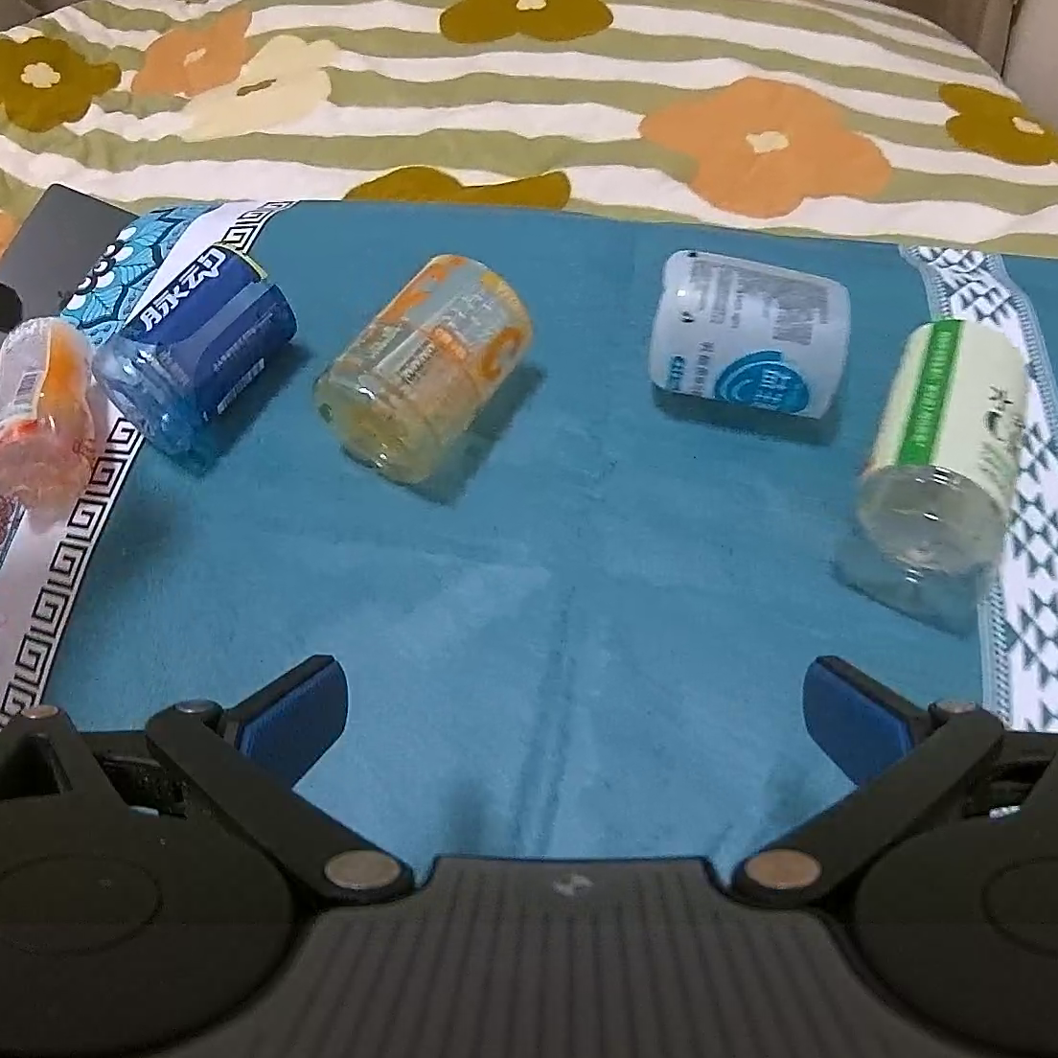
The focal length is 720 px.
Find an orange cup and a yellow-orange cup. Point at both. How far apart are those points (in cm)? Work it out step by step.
Orange cup: pixel (40, 403), depth ≈ 26.1 cm
Yellow-orange cup: pixel (426, 365), depth ≈ 25.7 cm
Gap across the image ≈ 19.1 cm
Depth gap = 26.1 - 25.7 = 0.4 cm
Straight-line distance = √(gap across the image² + depth gap²) = √(19.1² + 0.4²) = 19.1 cm
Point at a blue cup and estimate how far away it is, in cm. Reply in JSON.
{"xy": [206, 360], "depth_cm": 27.8}
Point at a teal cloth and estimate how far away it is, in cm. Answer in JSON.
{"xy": [561, 528], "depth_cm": 28.1}
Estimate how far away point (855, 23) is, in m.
0.898
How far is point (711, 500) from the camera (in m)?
0.284
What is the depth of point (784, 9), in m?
0.893
